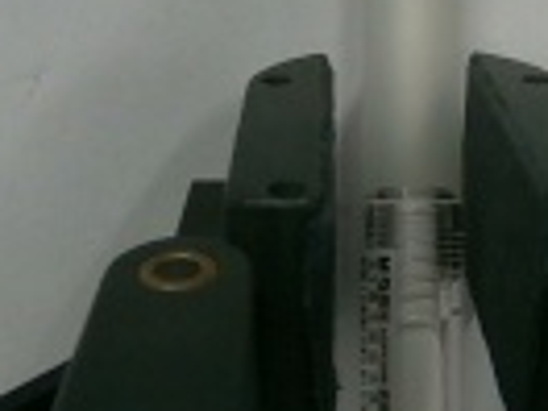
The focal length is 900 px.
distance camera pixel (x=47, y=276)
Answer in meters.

Pixel (x=47, y=276) has a depth from the camera of 0.112 meters.

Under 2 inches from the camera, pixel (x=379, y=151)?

Nope

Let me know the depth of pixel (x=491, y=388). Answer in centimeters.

The distance from the camera to pixel (x=491, y=388) is 9.7 centimeters.

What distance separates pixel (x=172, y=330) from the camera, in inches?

From the viewpoint of this photo, pixel (x=172, y=330) is 2.6 inches away.

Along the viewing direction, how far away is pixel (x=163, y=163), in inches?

The distance from the camera to pixel (x=163, y=163) is 4.4 inches.

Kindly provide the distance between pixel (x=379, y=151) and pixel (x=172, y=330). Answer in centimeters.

The straight-line distance between pixel (x=379, y=151) and pixel (x=172, y=330) is 3.9 centimeters.

